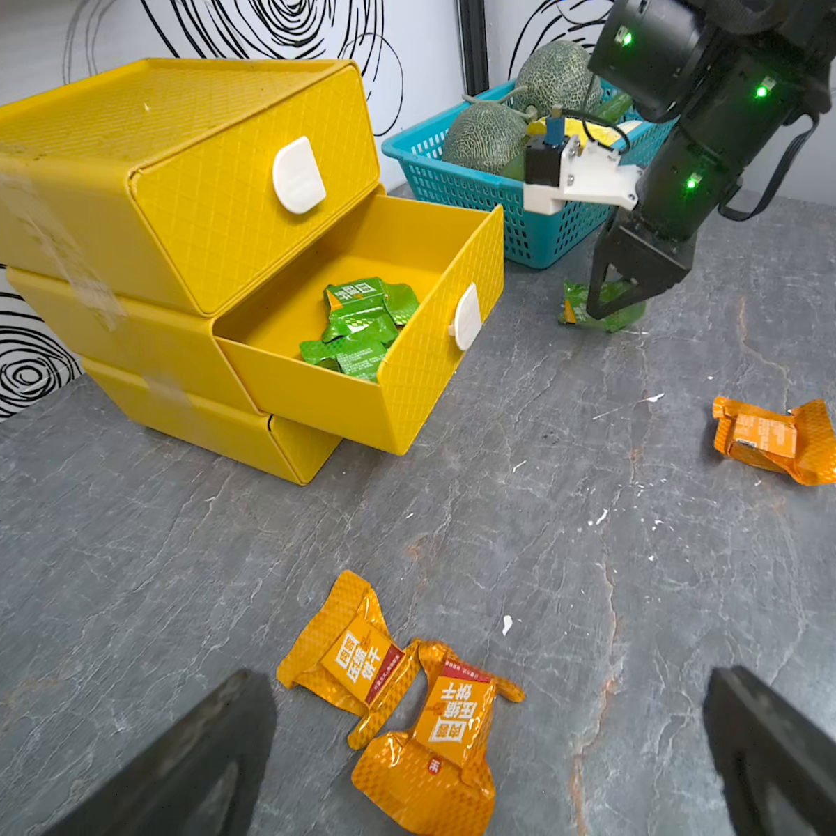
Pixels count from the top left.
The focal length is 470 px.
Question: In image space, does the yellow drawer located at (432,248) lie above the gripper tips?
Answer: Yes.

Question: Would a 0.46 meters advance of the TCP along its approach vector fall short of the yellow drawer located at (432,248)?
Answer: No

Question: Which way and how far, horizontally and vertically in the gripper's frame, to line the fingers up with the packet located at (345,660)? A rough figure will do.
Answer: In the gripper's own frame, pointing the fingers straight at the packet located at (345,660) calls for a shift of 0.08 meters to the left and 0.15 meters down.

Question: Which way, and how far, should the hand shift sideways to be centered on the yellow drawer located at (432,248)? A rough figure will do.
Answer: To line the gripper up with the yellow drawer located at (432,248), it needs to move 0.04 meters to the left.

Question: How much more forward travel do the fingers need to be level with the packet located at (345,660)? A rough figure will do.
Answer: The axial distance from the jaws to the packet located at (345,660) is 0.12 meters.

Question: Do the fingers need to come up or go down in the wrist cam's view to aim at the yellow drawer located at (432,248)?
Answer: In the camera picture, the vertical way to aim at the yellow drawer located at (432,248) is up.

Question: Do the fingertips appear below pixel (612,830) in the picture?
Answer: No.

